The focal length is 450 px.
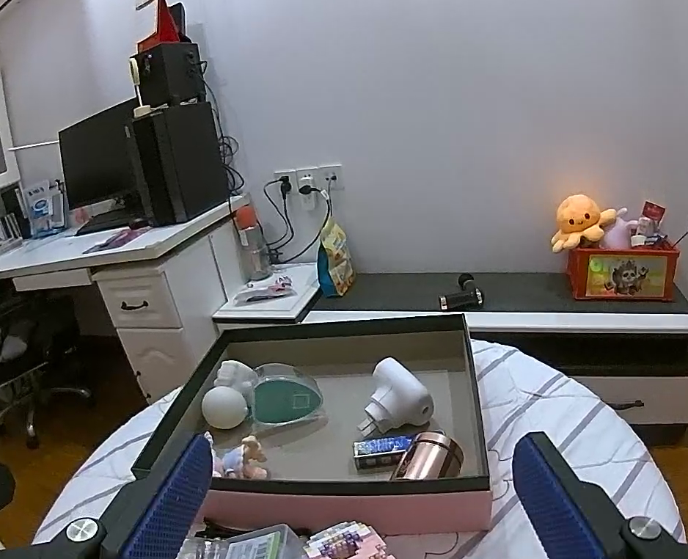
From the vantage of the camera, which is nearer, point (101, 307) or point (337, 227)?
point (337, 227)

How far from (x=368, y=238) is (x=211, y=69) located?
2.746ft

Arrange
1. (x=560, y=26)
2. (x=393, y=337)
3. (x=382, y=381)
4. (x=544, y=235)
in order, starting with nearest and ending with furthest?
1. (x=382, y=381)
2. (x=393, y=337)
3. (x=560, y=26)
4. (x=544, y=235)

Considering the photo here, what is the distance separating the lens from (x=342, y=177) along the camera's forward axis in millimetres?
1480

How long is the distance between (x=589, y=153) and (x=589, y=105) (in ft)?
0.499

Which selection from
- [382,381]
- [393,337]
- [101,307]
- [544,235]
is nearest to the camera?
[382,381]

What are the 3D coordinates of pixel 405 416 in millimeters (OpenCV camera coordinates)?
(53, 118, 377)

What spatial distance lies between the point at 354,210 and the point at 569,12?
0.963 metres

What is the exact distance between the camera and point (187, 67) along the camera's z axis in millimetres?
1310

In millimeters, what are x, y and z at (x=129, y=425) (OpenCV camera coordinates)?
(-248, 162, 458)

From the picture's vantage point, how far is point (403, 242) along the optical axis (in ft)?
4.931

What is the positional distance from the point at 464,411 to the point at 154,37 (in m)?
1.395

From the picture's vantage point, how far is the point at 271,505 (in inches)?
11.54

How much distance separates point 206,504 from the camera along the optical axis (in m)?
0.306

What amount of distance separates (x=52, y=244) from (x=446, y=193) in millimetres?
1590

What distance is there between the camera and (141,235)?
129.9 centimetres

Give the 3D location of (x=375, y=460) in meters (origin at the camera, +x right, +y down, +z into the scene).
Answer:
(0.025, 0.148, 0.351)

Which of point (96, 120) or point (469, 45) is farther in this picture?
point (96, 120)

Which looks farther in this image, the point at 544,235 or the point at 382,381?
the point at 544,235

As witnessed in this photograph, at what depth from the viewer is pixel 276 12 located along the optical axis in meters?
1.306

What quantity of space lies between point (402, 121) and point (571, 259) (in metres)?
0.662

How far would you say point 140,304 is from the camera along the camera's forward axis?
1248 mm

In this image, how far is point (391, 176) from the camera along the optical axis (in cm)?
142.9
